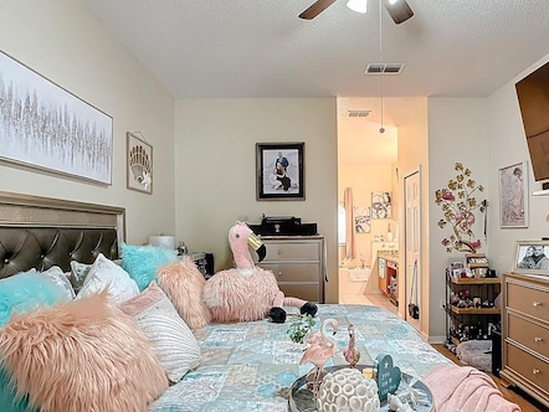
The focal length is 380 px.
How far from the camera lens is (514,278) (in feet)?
8.91

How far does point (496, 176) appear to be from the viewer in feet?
12.3

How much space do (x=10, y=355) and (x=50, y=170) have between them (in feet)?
4.40

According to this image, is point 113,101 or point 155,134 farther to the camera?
point 155,134

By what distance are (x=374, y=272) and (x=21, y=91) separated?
21.7 ft

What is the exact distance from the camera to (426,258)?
13.3 feet

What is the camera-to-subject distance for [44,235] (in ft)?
6.10

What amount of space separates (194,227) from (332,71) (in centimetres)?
212

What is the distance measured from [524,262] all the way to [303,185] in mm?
2142

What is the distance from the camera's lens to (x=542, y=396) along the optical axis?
237cm

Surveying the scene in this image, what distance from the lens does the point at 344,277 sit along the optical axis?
7.40 m

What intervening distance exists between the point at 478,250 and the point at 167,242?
3133 mm

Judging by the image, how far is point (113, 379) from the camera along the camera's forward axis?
101cm

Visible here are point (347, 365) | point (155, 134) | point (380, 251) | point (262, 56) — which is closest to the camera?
point (347, 365)

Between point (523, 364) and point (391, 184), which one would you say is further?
point (391, 184)

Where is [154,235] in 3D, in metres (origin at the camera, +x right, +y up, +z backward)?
(-1.09, -0.27, -3.57)

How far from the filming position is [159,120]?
3729 millimetres

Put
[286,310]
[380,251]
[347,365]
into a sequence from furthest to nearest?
[380,251], [286,310], [347,365]

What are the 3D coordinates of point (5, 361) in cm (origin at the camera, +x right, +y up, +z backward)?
(-60, -35, -89)

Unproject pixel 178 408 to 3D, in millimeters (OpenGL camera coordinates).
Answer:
(-289, -619, -1160)

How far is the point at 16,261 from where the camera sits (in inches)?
65.6

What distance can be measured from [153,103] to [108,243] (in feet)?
5.13

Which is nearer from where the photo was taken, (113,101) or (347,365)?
(347,365)
